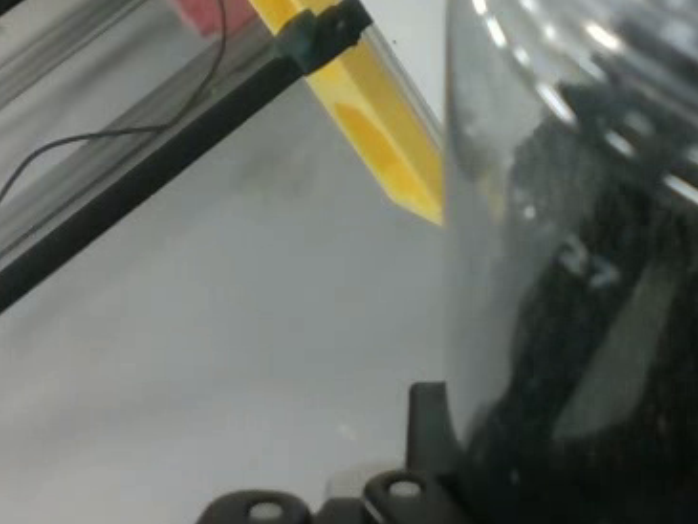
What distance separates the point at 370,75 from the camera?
886mm

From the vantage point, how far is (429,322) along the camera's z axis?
1.195 metres

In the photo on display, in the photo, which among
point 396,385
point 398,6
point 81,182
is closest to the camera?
point 398,6

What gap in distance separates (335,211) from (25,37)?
4.993ft

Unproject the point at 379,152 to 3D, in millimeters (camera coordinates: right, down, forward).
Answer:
(26, -96, 1004)

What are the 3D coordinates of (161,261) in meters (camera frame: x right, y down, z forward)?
(-0.242, -0.002, 1.524)

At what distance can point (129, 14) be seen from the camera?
2512 millimetres

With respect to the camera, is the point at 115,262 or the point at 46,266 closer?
the point at 46,266

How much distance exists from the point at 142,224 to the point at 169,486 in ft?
1.639

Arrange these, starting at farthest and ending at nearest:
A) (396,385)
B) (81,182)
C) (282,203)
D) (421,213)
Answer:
(81,182)
(282,203)
(396,385)
(421,213)

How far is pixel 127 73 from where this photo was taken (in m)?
2.278

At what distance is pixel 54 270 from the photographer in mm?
692

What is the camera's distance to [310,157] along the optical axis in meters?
1.536

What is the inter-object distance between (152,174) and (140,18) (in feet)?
5.969

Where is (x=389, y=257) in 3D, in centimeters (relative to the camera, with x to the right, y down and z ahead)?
(4.5, -0.5, 130.4)

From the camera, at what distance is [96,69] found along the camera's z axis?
238.2 centimetres

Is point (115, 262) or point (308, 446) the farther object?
point (115, 262)

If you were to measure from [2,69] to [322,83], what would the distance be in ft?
5.956

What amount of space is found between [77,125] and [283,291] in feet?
3.333

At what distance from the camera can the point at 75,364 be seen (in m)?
1.444

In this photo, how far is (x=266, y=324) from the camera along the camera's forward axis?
1.324m

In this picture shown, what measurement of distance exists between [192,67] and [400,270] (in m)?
0.953

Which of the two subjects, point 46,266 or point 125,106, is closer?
point 46,266
